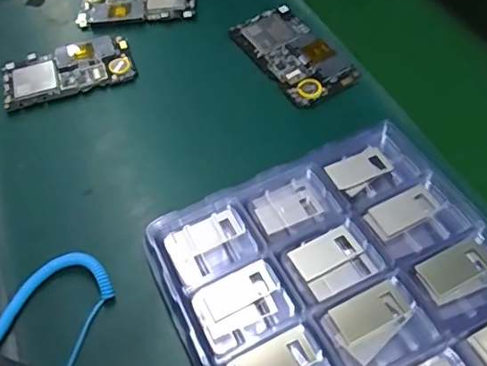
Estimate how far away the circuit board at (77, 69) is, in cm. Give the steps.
Opposite edges: (2, 87), (130, 54)
Physical size ≈ 12.9 cm
Apparent size = √((130 − 2)² + (87 − 54)²) = 132 px
Focal length ≈ 540 px
Distance from the camera = focal length × physical size ÷ apparent size = 540 × 12.9 ÷ 132 = 52.8 cm
